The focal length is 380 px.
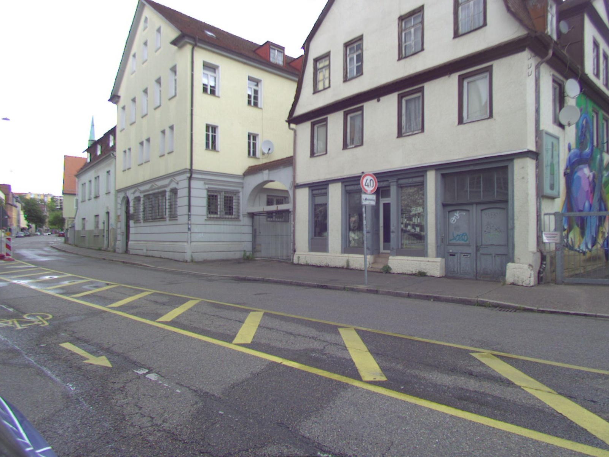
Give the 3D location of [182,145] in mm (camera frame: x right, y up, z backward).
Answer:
(-6173, 4066, -19286)

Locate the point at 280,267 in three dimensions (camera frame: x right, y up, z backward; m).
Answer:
(-1.03, -1.65, -16.67)

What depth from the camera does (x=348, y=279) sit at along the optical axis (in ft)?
39.7

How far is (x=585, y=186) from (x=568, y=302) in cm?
758

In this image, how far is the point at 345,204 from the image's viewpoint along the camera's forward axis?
50.9 ft

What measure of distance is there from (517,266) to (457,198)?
2.76m

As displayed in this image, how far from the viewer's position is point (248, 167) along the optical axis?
21.2 metres

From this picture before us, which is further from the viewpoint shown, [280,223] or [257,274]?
[280,223]

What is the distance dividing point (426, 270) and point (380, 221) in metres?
3.00

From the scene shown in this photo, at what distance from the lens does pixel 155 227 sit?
22134 mm

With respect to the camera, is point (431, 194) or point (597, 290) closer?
point (597, 290)

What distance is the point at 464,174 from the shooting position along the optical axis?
11999 mm

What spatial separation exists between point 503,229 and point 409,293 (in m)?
3.86

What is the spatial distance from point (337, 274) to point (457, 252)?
4.20 metres

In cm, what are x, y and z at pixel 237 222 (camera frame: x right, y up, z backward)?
(-369, 29, -2098)

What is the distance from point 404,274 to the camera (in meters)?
13.1

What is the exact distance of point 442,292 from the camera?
9.51 meters

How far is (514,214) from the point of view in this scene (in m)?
10.6

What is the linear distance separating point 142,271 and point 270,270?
18.8 feet

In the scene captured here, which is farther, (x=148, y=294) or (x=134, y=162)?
(x=134, y=162)

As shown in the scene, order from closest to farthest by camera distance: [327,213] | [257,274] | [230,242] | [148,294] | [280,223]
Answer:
1. [148,294]
2. [257,274]
3. [327,213]
4. [230,242]
5. [280,223]

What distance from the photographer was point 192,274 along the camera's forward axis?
15197mm

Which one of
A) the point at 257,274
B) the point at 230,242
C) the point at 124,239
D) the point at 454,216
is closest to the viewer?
the point at 454,216
